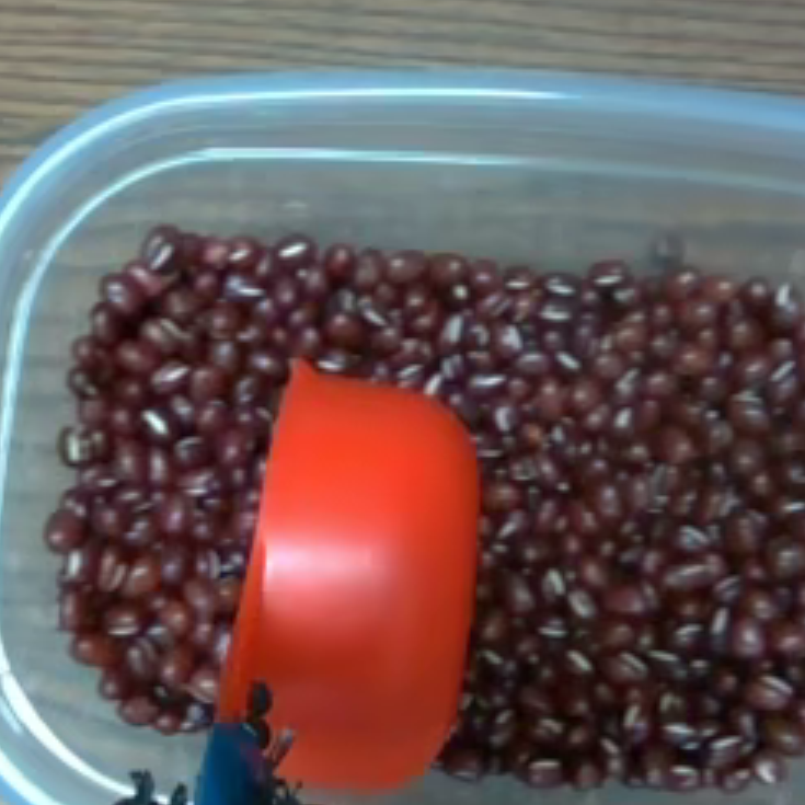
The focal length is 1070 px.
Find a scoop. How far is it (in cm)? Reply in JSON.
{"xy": [349, 639], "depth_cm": 13.8}
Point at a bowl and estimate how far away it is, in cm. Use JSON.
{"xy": [510, 165], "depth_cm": 15.7}
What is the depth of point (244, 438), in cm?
18.7
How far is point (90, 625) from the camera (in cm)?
18.0
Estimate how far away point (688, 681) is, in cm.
18.1
